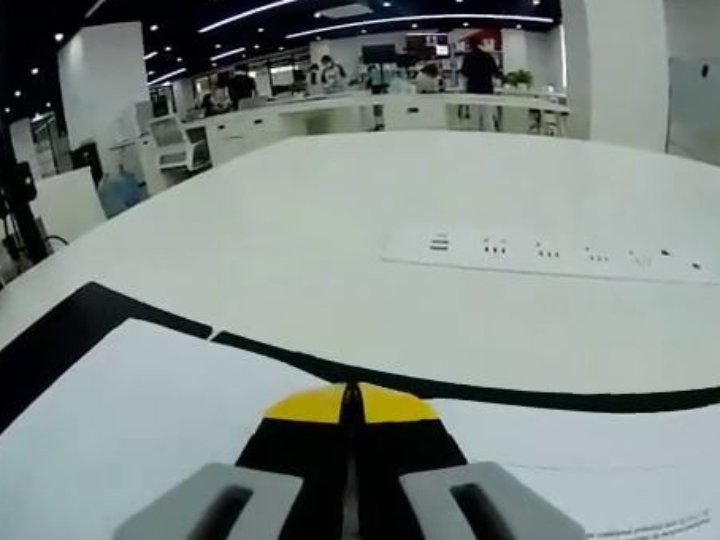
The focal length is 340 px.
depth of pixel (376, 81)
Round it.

475 centimetres

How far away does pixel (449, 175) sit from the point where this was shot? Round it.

40 centimetres

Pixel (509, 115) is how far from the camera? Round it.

377 centimetres

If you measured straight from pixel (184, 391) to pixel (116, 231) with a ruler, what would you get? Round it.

35 centimetres

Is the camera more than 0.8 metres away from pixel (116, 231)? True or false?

false

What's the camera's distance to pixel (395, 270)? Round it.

22 centimetres

